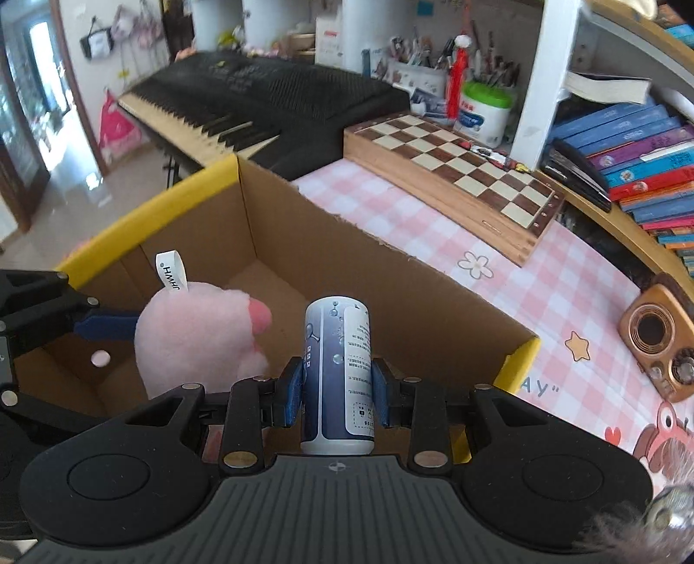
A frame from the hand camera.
Pixel (x=113, y=519) is at a depth of 32 mm.
Looking at pixel (x=309, y=62) and pixel (x=255, y=278), what sits nearer the lens is pixel (x=255, y=278).
The range from the camera to pixel (x=270, y=412) is 94 mm.
The distance from the camera to pixel (x=374, y=371) is 124 mm.
Along the camera's viewing axis, pixel (x=233, y=89) is 545 mm out.
In camera coordinates, pixel (x=253, y=65) has a depth of 616 mm.
The Euclidean distance from pixel (x=270, y=412) to pixel (x=309, y=62) measures 720 mm.
The distance separating pixel (x=253, y=65) and pixel (x=233, y=89) is roughly 143 mm.
